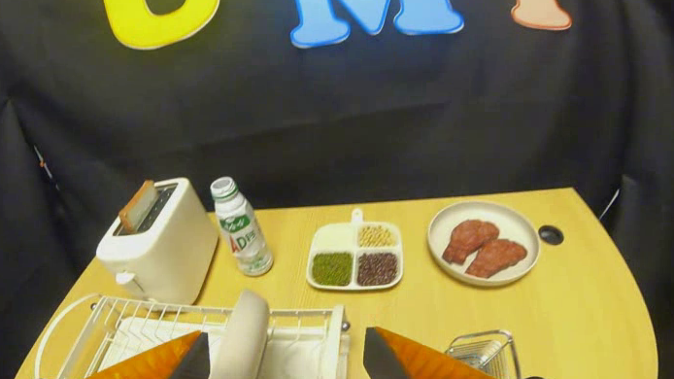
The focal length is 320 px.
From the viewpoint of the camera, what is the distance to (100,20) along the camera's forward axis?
1.496 ft

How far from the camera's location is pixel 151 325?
0.396 meters

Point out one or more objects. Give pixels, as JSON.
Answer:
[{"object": "wooden counter", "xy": [583, 333]}, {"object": "small wire basket", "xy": [484, 353]}, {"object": "plate", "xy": [234, 372]}]

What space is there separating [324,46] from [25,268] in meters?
0.997

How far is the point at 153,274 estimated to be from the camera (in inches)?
15.02

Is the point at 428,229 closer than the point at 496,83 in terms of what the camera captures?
Yes

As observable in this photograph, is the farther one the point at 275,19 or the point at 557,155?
the point at 557,155

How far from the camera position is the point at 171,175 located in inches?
27.17

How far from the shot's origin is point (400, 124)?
0.641 metres

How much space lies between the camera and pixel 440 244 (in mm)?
525

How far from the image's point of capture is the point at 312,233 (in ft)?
1.980

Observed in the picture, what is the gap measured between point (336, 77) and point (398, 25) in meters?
0.174

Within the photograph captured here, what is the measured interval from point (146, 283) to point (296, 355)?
0.245 metres

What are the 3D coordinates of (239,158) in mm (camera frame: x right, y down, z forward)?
(-213, -80, 675)

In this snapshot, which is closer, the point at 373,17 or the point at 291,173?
the point at 373,17

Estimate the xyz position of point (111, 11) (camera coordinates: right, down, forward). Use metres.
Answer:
(-0.459, -0.463, 0.449)

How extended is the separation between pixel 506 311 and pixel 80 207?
1.093 meters

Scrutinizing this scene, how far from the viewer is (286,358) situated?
351mm
